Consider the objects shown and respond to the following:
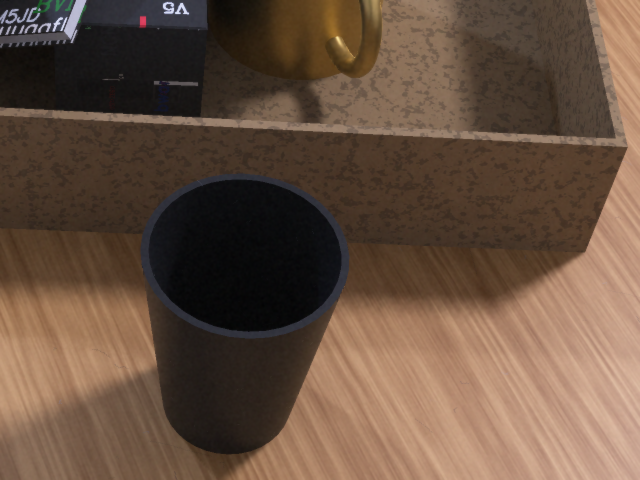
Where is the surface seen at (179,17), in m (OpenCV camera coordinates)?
(-0.062, -0.099, 0.675)

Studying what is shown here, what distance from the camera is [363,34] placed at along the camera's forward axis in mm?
710

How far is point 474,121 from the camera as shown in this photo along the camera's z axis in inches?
30.21

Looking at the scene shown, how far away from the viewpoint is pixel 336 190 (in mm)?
683

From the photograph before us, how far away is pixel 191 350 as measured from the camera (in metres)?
0.566

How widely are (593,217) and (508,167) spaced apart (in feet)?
0.186

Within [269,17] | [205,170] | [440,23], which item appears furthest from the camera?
[440,23]

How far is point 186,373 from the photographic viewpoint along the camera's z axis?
22.99 inches

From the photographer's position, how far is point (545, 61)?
795mm

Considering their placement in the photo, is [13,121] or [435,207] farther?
[435,207]

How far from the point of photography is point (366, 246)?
0.712 meters

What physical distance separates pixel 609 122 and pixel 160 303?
0.778 ft

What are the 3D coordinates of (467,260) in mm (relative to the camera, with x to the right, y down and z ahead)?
(69, 10, 714)

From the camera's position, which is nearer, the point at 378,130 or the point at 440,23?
the point at 378,130

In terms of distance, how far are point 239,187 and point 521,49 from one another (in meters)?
0.261

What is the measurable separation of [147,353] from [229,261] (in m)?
0.065

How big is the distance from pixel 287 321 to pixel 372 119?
0.160 meters

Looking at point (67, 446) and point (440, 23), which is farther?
point (440, 23)

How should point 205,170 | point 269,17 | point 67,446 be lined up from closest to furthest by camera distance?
point 67,446
point 205,170
point 269,17

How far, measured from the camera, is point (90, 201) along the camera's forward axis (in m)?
0.682

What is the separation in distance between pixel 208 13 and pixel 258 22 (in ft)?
0.170

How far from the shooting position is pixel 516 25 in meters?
0.816

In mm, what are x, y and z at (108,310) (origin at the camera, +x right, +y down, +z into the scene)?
(-93, 31, 672)
